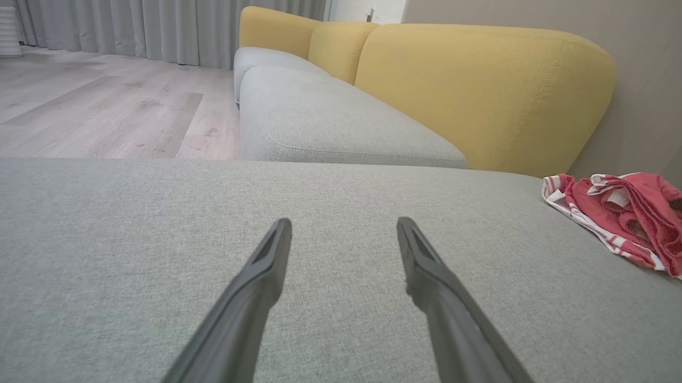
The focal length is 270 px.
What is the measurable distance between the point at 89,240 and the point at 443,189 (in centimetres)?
36.7

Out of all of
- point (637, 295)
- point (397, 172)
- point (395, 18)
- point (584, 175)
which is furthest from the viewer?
point (395, 18)

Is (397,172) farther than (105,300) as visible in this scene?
Yes

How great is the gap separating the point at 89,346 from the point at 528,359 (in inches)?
9.73

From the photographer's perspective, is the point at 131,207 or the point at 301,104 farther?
the point at 301,104

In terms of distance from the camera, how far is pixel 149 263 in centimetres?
16.7

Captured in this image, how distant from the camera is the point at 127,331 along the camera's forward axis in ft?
0.423

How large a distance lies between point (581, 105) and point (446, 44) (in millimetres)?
455

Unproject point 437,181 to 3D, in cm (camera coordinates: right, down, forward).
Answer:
(14.3, -1.4, 39.5)

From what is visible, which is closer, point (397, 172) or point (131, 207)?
point (131, 207)

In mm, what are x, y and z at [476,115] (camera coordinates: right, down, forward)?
(385, -217, 765)

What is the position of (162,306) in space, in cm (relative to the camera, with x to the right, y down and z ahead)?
(-10.0, 6.5, 14.4)

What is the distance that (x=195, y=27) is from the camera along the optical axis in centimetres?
287.5

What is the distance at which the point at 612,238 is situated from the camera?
31.5 centimetres

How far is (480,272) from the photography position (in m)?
0.220

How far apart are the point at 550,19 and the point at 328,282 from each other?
46.09 inches

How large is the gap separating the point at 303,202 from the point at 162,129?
4.505 feet

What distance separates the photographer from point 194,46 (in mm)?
2956

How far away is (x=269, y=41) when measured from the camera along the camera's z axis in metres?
2.434

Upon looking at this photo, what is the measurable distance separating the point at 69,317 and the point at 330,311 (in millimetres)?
139

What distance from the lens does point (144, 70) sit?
234.2 centimetres

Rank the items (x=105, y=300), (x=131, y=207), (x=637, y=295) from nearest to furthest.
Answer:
(x=105, y=300)
(x=131, y=207)
(x=637, y=295)

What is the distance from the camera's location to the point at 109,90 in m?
1.690
